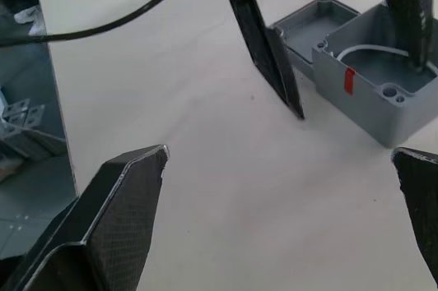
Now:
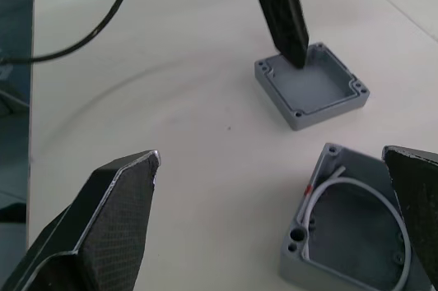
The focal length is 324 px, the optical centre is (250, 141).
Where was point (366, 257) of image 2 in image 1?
hidden
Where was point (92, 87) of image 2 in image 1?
[115, 96]
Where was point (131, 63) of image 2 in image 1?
[146, 66]
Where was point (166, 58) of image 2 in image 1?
[179, 53]
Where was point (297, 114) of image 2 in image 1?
moved
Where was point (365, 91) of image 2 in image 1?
moved
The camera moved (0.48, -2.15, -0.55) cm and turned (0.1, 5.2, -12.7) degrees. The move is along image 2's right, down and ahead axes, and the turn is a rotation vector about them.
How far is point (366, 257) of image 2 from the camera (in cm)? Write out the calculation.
In image 1: hidden, so can't triangulate
Depth ≈ 19.1 cm
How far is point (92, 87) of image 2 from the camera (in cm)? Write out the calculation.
In image 1: (115, 96)
Lens distortion: small
Corrected for the turn = (115, 96) rotated by (-0.1, -5.2, 12.7) degrees = (93, 62)
Disparity in y = 62 - 87 = -25 px
Pixels from centre = 62 - 141 = -79 px
Depth = (focal length × move down - pixels from centre × move ahead) / disparity = (324 × (-2.15) - (-79) × (-0.55)) / (-25) = (-696.6 - 43.45) / (-25) = -740.05 / (-25) = 29.6 cm
